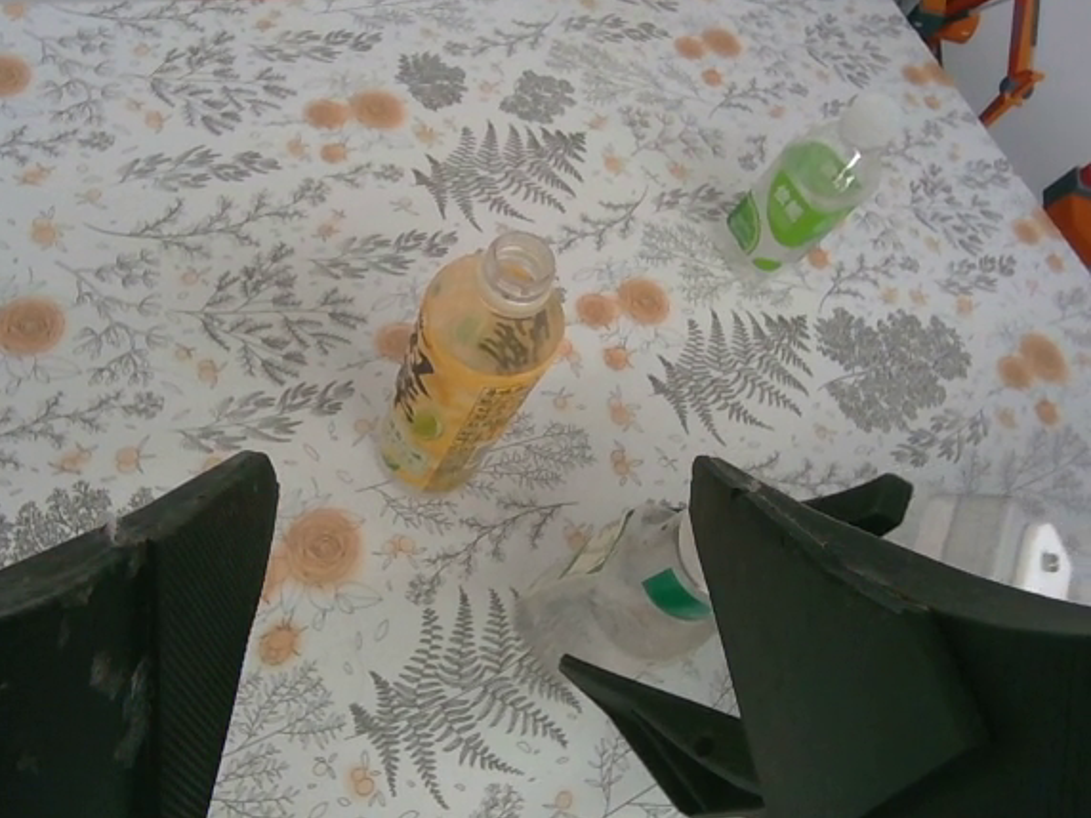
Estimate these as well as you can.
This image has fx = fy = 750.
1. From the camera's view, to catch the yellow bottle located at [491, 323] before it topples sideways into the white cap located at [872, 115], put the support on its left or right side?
right
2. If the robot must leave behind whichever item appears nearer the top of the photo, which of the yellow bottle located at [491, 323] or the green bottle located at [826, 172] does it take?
the yellow bottle
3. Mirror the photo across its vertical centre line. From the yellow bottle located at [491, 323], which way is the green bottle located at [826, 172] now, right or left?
left
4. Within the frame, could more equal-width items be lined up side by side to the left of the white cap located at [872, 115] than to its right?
yes
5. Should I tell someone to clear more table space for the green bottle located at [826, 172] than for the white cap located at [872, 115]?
yes
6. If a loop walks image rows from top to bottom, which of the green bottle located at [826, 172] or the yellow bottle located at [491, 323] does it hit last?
the yellow bottle
